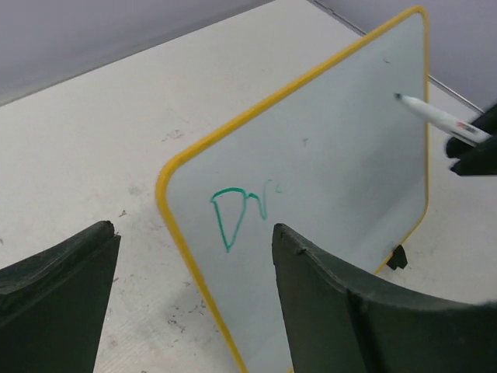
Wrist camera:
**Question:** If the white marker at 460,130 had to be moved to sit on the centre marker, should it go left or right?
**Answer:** left

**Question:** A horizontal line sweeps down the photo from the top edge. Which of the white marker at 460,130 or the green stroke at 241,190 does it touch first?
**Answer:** the white marker

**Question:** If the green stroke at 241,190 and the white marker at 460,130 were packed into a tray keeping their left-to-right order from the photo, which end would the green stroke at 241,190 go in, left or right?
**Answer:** left

